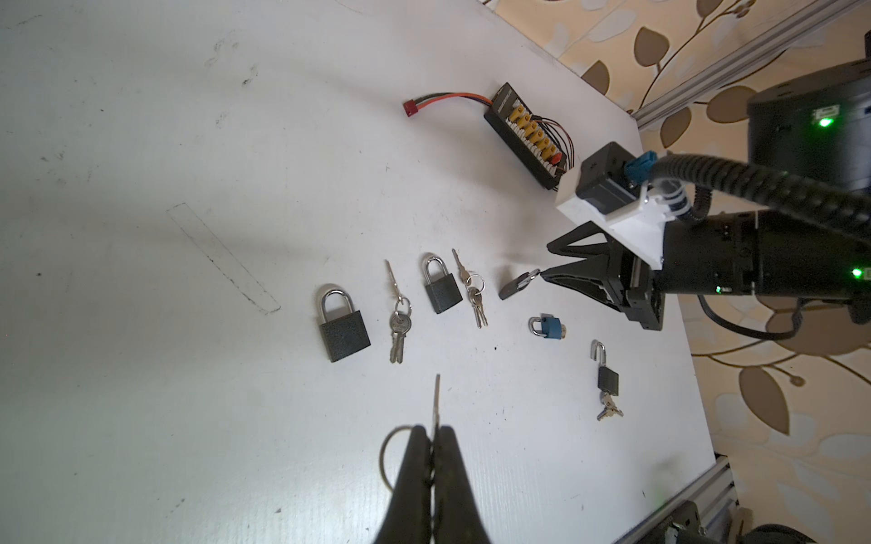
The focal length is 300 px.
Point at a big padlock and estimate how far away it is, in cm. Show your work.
Position in the image: (346, 338)
Edge pixels: (321, 329), (361, 316)
Size in the image = sqrt((361 - 321)**2 + (329 - 316)**2) = 42 px
Physical size ~ 3.1 cm
Depth = focal length * physical size / size in the image = 300 * 3.1 / 42 = 22.1 cm
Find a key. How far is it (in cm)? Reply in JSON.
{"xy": [400, 322], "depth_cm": 27.0}
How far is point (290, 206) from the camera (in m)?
0.242
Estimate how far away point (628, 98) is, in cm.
72.2
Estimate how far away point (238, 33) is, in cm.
24.9
